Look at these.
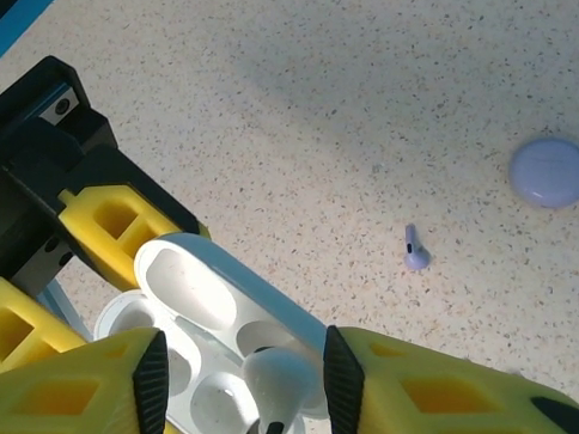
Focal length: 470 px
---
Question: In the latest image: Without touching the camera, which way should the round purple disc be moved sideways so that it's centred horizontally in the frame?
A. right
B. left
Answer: B

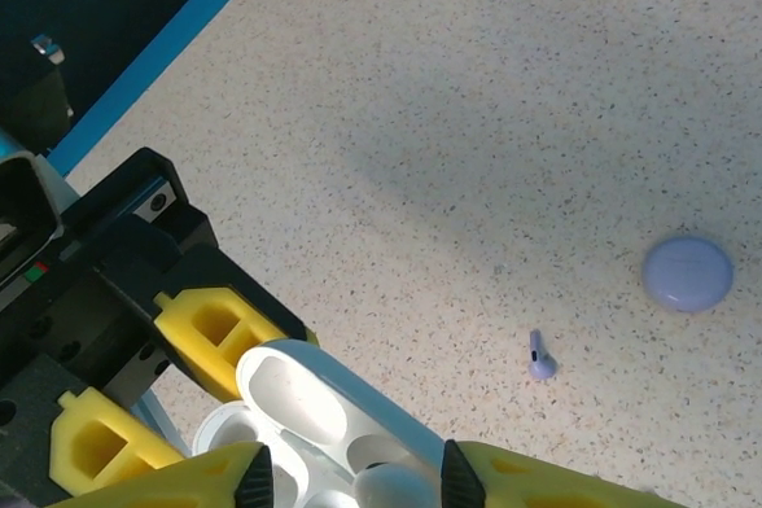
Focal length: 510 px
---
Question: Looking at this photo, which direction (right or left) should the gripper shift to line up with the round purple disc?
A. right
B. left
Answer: A

